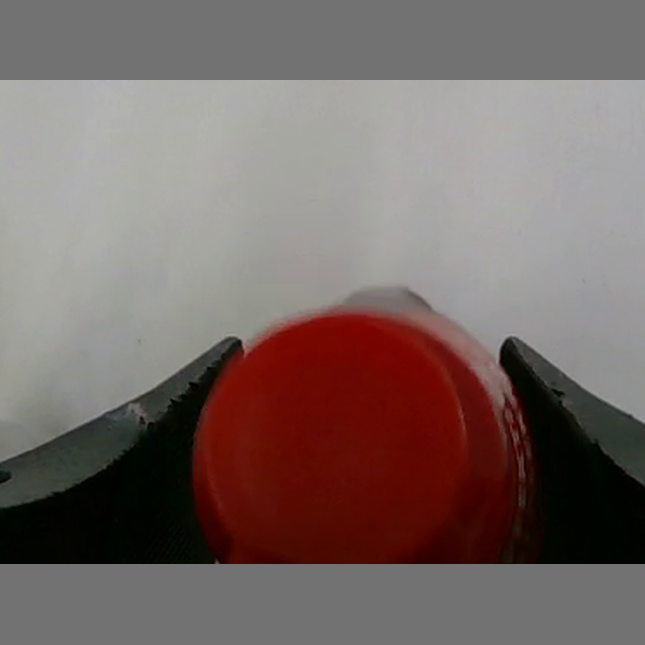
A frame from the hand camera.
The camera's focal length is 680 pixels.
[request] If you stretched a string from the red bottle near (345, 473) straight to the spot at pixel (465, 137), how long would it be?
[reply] ~23.5 centimeters
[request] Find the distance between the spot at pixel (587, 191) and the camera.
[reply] Depth: 26.6 centimeters.
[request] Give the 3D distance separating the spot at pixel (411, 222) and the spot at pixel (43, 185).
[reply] 16.1 centimeters or so.
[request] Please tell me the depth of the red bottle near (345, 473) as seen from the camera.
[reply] Somewhere near 7.3 centimeters.
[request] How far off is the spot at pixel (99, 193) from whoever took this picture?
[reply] I'd estimate 29.8 centimeters.
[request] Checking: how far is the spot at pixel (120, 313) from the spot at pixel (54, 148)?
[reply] Best guess: 8.8 centimeters.
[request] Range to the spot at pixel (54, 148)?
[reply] 30.8 centimeters or so.
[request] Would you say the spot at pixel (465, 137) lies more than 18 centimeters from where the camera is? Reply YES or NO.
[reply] YES
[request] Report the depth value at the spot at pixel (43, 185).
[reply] 30.4 centimeters.
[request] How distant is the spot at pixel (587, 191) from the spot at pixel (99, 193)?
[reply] I get 20.7 centimeters.
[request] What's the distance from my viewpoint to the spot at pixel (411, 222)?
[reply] Somewhere near 27.3 centimeters.
